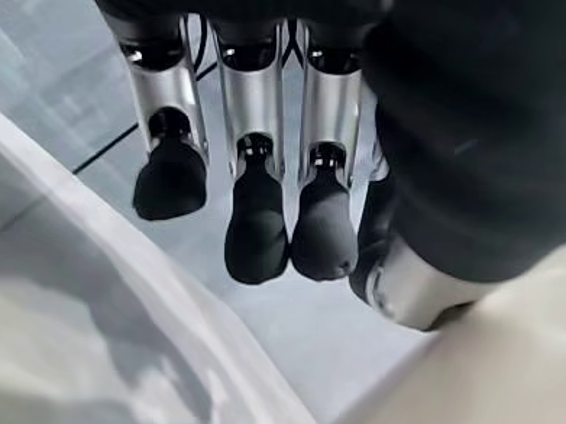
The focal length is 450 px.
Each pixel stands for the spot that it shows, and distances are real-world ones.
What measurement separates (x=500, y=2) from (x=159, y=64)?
0.343 feet

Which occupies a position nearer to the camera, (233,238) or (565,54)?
(565,54)

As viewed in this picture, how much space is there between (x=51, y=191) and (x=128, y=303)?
0.089ft

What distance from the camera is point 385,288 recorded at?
9.5 centimetres

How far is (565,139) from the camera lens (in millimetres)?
48

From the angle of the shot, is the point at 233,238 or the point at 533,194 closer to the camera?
the point at 533,194

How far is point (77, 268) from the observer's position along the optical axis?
0.08 meters

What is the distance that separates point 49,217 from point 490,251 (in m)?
0.08

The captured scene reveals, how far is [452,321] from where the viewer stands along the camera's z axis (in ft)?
0.33

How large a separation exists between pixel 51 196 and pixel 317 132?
3.21 inches

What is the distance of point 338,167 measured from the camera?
0.15 m

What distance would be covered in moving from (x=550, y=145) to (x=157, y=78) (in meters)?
0.11

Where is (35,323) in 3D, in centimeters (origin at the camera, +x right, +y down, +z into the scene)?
(-3.3, 1.5, 6.2)

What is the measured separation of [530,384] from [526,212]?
8.7 cm

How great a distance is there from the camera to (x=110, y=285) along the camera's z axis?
0.09m

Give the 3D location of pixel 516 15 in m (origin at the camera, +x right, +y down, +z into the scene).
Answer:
(0.022, -0.019, 0.043)

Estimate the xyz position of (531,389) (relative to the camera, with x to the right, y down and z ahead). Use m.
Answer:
(0.068, 0.049, 0.120)

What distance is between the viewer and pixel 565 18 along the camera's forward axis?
0.135 feet

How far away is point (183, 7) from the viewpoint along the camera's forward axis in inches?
2.94

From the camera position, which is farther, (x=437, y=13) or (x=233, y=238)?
(x=233, y=238)

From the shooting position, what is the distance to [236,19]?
2.96 inches
